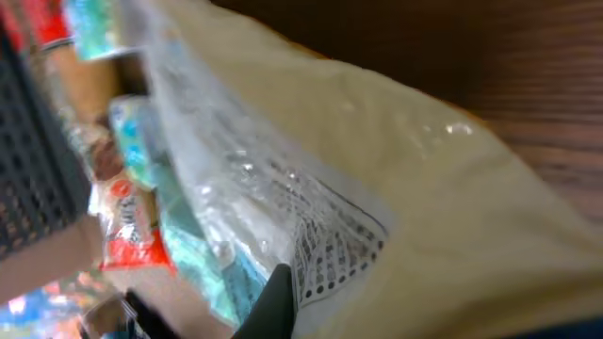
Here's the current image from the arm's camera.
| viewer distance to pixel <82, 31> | 229 millimetres. |
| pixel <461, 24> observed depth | 97 millimetres. |
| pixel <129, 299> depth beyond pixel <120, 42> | 400 millimetres. |
